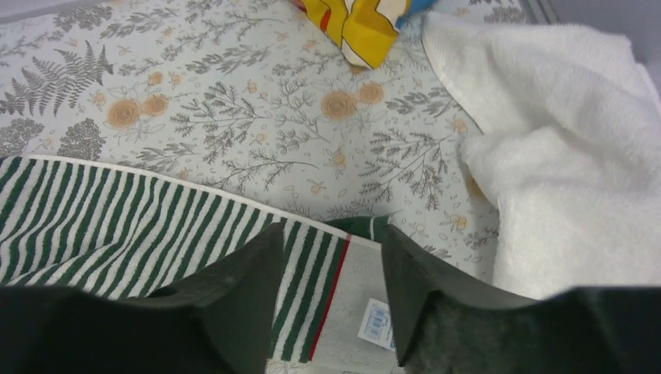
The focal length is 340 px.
Is the striped towel at [113, 229] hovering to the left of the claw?
yes

Centring the white towel at [547, 83] horizontally in the frame: does it need to travel right or left?
left

With the label at [375, 331] as the reference, is the striped towel at [113, 229] to its left or right in the image?
left

Looking from the white towel at [547, 83] in the image, is the label at [375, 331] up or down?
down

Which direction on screen, down or up, brings the striped towel at [113, 229] to the white towel at [547, 83]?
up

